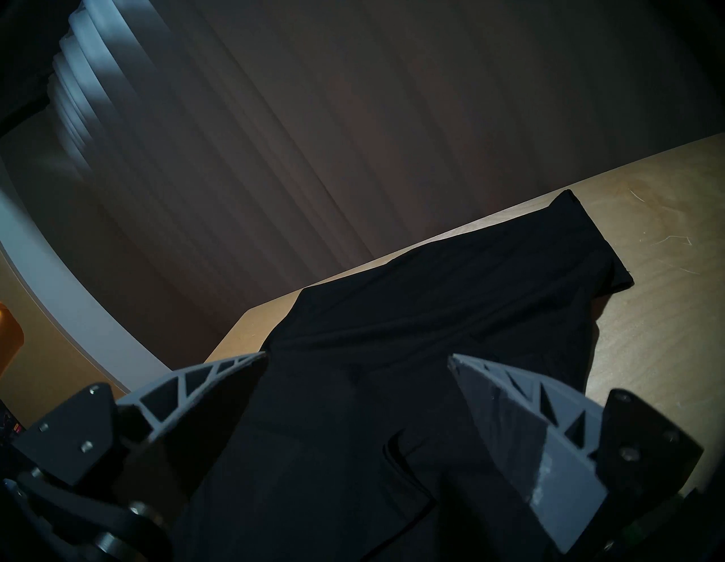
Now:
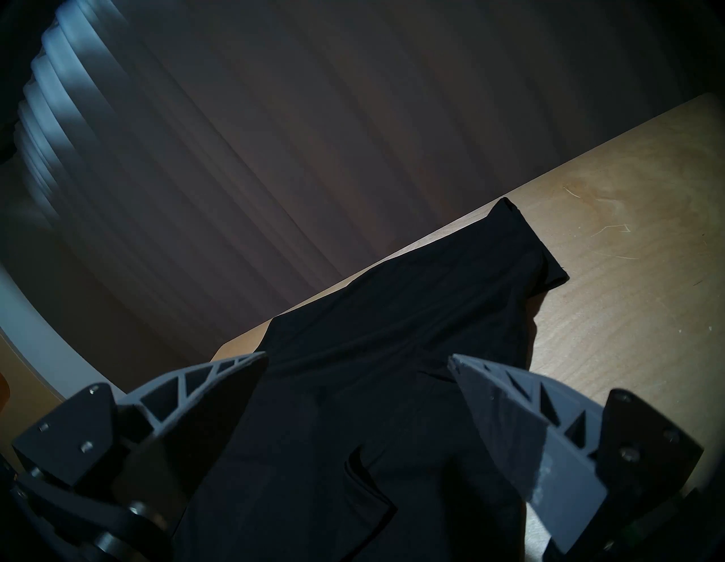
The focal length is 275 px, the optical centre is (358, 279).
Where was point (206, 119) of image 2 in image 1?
[249, 80]
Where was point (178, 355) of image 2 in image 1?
[200, 314]
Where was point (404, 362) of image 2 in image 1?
[450, 350]
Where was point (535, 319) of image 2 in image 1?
[598, 322]
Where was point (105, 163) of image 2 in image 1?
[142, 119]
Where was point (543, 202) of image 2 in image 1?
[606, 200]
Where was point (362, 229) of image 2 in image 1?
[397, 207]
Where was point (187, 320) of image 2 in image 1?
[212, 282]
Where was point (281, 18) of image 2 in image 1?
out of view
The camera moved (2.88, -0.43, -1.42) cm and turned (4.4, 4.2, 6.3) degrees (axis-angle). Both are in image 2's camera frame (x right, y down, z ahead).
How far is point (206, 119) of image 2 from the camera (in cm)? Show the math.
In image 1: (249, 80)
Lens distortion: too large to triangulate
Depth by eye ≈ 93.0 cm
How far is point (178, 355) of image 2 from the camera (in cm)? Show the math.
In image 1: (200, 314)
Lens distortion: too large to triangulate
Depth by eye ≈ 207.2 cm
